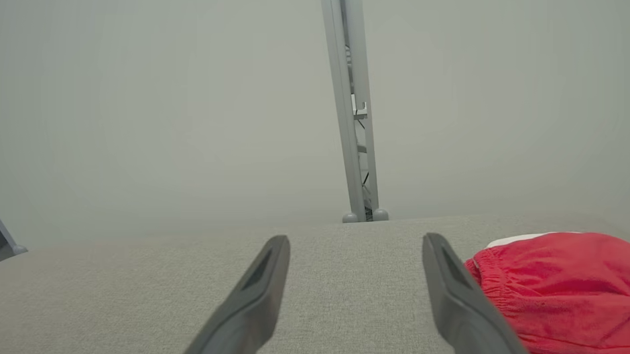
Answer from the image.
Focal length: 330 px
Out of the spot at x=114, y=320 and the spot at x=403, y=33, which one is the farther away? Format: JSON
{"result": "spot at x=403, y=33"}
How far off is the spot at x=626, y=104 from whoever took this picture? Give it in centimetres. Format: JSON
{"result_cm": 63.2}
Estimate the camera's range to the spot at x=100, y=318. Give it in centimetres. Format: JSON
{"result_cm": 38.6}
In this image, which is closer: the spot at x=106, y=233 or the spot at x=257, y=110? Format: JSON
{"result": "spot at x=257, y=110"}
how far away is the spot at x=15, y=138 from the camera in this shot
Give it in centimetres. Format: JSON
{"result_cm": 86.4}
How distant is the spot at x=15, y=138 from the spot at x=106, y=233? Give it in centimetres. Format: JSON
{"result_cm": 30.0}
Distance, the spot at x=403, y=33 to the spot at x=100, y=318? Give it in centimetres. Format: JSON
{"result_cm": 67.5}
